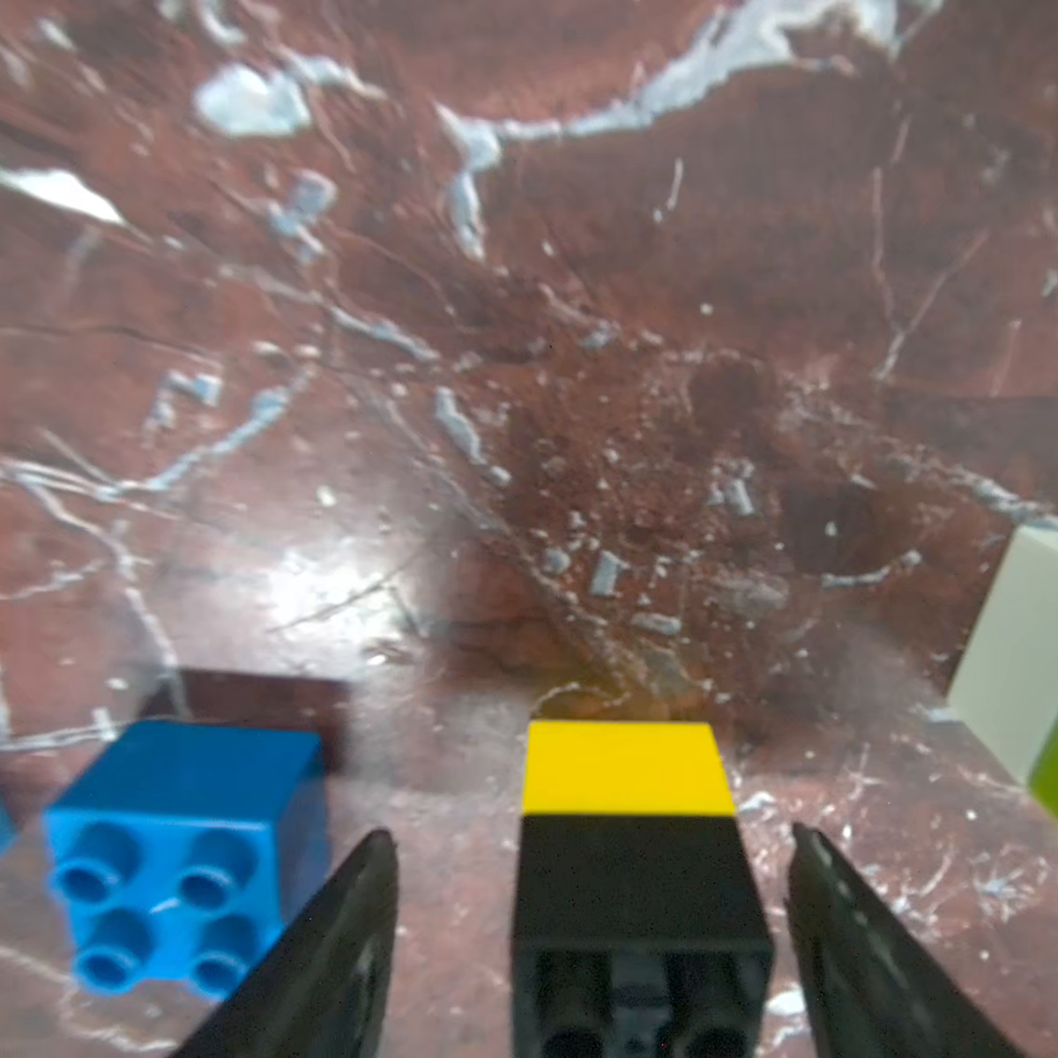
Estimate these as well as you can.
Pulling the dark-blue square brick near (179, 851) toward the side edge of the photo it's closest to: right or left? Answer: Left.
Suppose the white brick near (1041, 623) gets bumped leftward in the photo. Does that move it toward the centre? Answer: Yes.
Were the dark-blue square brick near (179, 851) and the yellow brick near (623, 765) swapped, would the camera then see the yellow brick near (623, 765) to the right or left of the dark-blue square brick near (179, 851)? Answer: Left.
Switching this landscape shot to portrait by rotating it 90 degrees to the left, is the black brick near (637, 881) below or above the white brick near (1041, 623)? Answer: Below.
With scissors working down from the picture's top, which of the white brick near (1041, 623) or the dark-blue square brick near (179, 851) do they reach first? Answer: The white brick.
